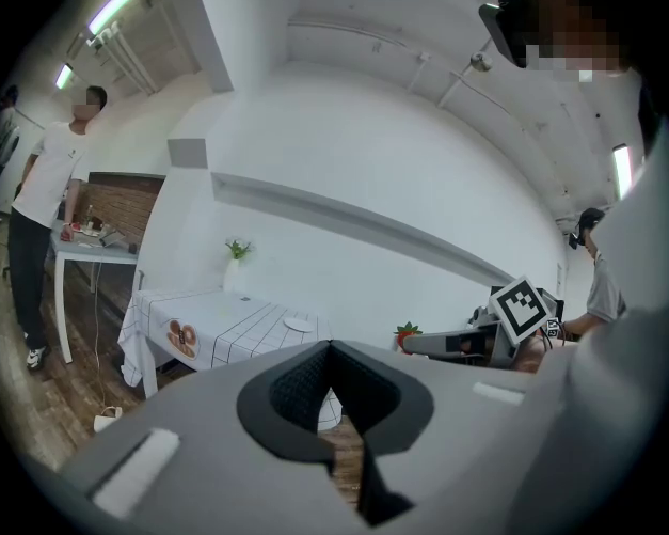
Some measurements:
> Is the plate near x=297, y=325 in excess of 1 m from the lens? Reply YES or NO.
NO
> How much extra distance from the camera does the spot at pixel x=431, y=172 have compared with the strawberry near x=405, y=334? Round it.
0.73 m
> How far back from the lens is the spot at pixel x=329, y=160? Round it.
0.84 m
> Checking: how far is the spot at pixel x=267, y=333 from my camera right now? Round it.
0.55 m
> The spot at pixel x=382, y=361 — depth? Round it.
0.08 m
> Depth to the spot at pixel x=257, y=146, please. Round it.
0.78 m
